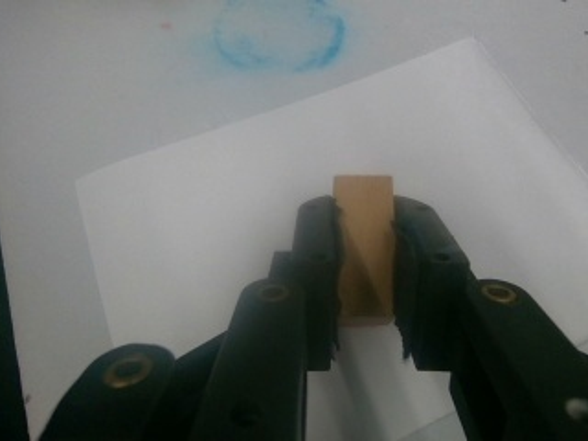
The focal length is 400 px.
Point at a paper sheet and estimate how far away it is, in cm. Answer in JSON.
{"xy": [188, 206], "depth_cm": 12.2}
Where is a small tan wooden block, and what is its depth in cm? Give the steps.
Pixel: (361, 192)
Endpoints: (362, 177), (370, 324)
Apparent span = sqrt((370 - 362)^2 + (324 - 177)^2) = 147 px
Physical span ≈ 3.5 cm
Depth = focal length * physical span / apparent span = 400 * 3.5 / 147 = 9.5 cm
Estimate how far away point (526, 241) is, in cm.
12.0
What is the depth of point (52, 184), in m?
0.124
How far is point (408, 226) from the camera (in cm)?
8.8
